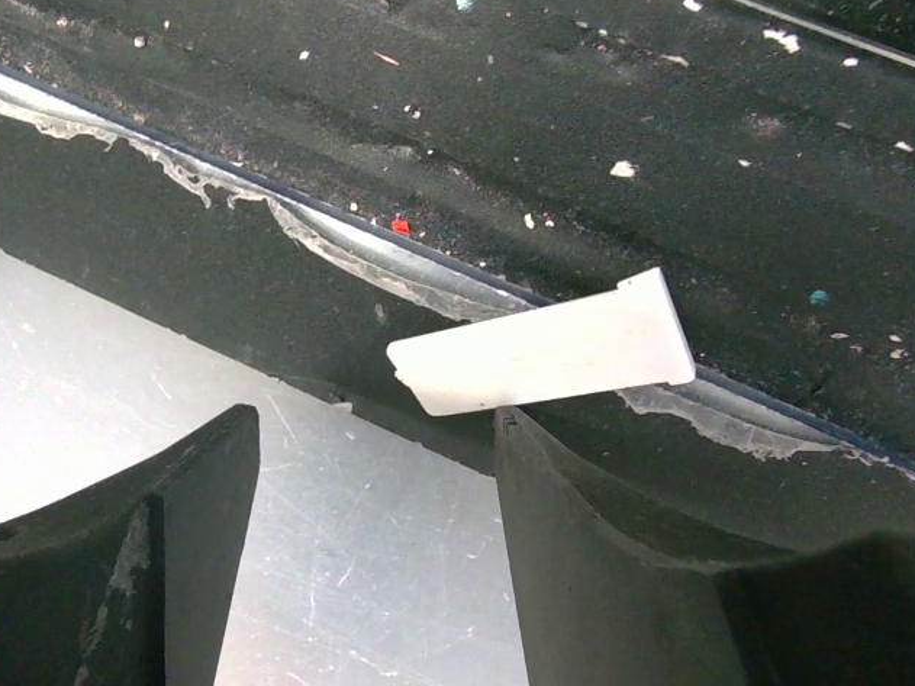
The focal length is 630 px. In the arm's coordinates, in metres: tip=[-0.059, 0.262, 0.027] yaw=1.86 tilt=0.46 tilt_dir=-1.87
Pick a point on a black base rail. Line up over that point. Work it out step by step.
Black base rail: pixel (643, 106)
Spot straight below the gripper: (393, 382)
Gap right in the image ≈ 0.045 m
Gap up in the image ≈ 0.071 m
Image right, in the arm's axes = (cos(yaw), sin(yaw)) = (cos(1.86), sin(1.86)) = (-0.285, 0.958)
Image up, in the arm's axes = (-sin(yaw), cos(yaw)) = (-0.958, -0.285)
Move = gap right × image right + gap up × image up = 0.045 × (-0.285, 0.958) + 0.071 × (-0.958, -0.285) = (-0.081, 0.023) m
Goal = tip + move = (-0.059, 0.262) + (-0.081, 0.023) = (-0.140, 0.285) m
Distance to move = √((-0.081)² + 0.023²) = 0.084 m
Lined up before moving (within 0.02 m)? 0.084 ≥ 0.02, so no
